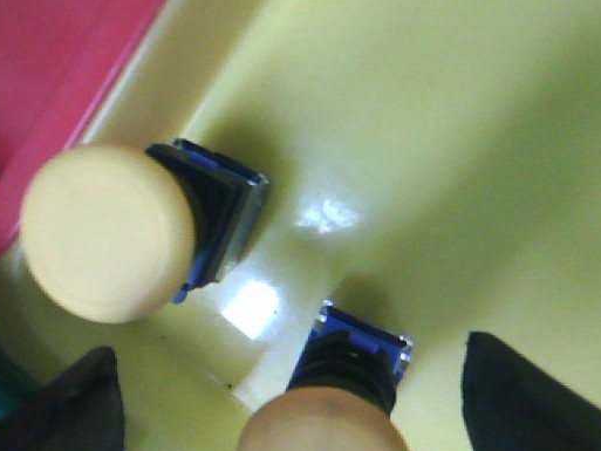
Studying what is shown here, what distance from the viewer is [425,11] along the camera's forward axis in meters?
0.179

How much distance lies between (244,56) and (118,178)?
86mm

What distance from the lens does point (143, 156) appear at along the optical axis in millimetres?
122

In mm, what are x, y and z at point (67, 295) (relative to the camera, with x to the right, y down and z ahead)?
(-50, 15, 124)

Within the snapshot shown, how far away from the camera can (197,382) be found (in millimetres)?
201

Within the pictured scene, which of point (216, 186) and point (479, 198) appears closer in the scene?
point (216, 186)

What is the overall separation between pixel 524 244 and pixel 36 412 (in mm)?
146

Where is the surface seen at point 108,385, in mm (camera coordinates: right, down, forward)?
(-34, 29, 103)

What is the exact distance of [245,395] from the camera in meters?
0.203

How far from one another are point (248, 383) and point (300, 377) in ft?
0.204

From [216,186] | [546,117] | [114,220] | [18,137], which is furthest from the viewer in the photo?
[18,137]

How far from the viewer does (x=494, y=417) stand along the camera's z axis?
10.0 centimetres

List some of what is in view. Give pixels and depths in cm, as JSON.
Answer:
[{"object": "red tray", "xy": [20, 66], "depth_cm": 20.2}, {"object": "glossy yellow tray", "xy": [477, 148], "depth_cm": 18.1}]

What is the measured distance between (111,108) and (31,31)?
0.195 ft

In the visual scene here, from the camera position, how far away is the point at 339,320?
0.583 feet

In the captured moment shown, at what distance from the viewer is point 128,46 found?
0.161 m

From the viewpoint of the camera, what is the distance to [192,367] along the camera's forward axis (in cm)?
20.3

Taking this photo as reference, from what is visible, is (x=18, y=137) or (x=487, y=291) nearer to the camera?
(x=487, y=291)
